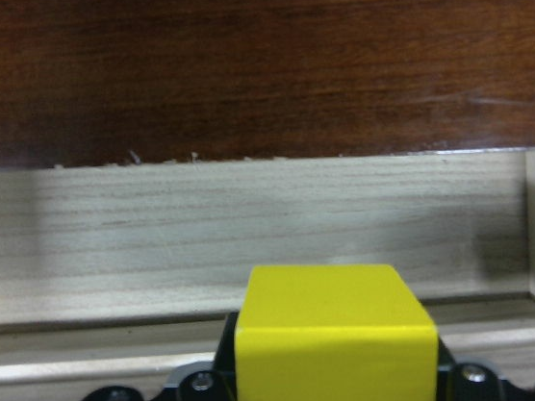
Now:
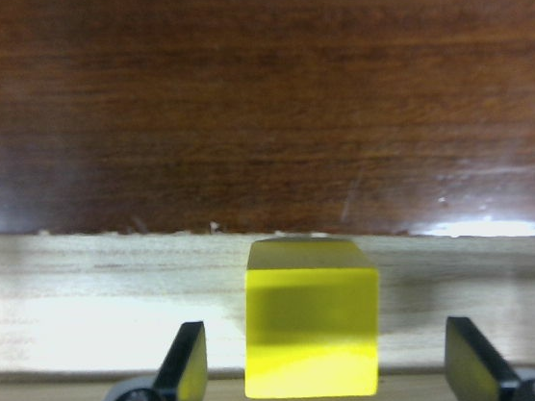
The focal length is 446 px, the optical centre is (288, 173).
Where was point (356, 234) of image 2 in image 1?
[309, 156]
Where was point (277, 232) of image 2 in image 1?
[246, 157]
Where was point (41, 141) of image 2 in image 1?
[54, 93]
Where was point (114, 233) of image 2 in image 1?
[115, 164]
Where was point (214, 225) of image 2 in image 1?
[194, 154]
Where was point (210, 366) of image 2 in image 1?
[207, 309]
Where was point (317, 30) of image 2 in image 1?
out of view
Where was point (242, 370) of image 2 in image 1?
[235, 311]
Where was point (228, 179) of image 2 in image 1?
[204, 116]
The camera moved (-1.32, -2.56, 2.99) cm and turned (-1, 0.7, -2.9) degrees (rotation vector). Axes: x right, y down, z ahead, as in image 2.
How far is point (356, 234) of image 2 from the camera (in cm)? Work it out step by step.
In image 1: (309, 156)
Lens distortion: small
Corrected for the turn = (309, 156) rotated by (1, -0.7, 2.9) degrees = (305, 149)
Parallax in y = 149 - 234 = -85 px
Pixels from centre = 149 - 173 = -24 px
Depth = (focal length · move down - pixels from centre · move ahead) / parallax = (446 · (-2.56) - (-24) · 2.99) / (-85) = (-1141.76 - (-71.76)) / (-85) = -1070 / (-85) = 12.6 cm
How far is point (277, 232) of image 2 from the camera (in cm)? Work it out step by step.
In image 1: (246, 157)
Lens distortion: small
Corrected for the turn = (246, 157) rotated by (1, -0.7, 2.9) degrees = (242, 147)
Parallax in y = 147 - 232 = -85 px
Pixels from centre = 147 - 173 = -26 px
Depth = (focal length · move down - pixels from centre · move ahead) / parallax = (446 · (-2.56) - (-26) · 2.99) / (-85) = (-1141.76 - (-77.74)) / (-85) = -1064.02 / (-85) = 12.5 cm
